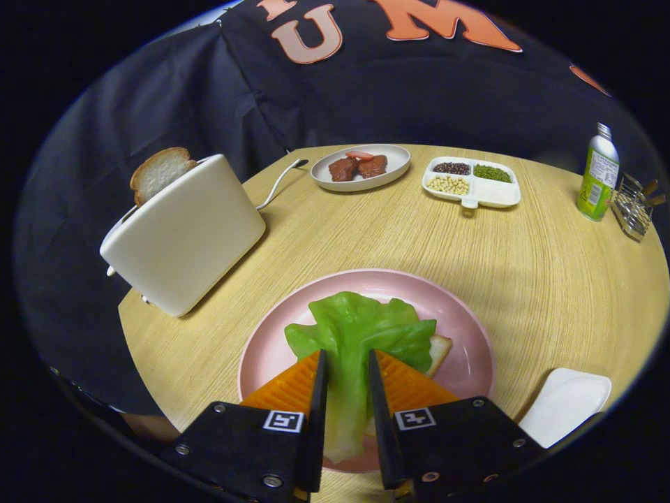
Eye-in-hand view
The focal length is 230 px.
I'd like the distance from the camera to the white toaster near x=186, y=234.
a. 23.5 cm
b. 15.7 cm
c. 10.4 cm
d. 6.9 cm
a.
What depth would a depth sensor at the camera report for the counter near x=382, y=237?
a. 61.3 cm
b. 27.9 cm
b.
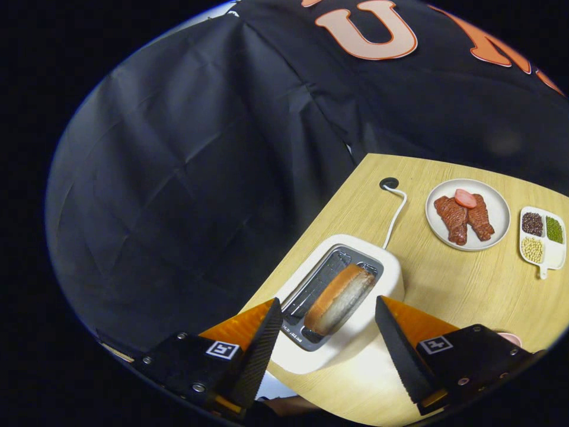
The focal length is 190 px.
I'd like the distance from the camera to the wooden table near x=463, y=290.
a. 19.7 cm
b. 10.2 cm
a.
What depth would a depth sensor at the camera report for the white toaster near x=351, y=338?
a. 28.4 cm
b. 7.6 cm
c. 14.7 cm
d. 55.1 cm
c.
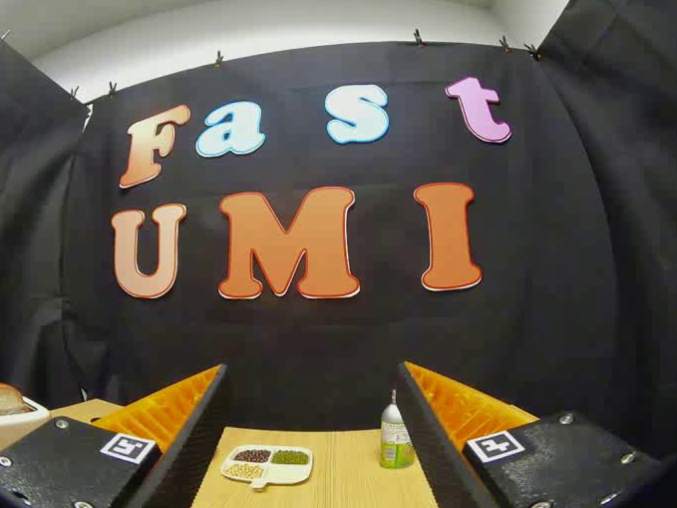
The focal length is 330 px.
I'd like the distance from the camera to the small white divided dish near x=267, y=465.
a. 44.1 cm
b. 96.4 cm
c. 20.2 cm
a.
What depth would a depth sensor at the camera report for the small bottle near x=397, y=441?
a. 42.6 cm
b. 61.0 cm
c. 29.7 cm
a.
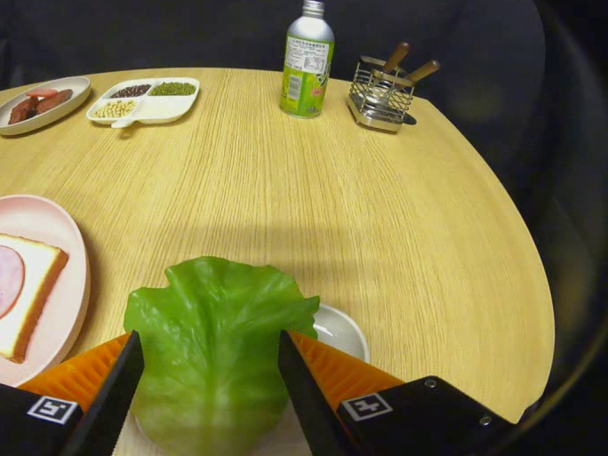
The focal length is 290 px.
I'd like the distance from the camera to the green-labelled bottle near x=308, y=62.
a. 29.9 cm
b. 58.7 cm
a.
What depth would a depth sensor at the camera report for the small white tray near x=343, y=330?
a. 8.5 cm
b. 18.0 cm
b.
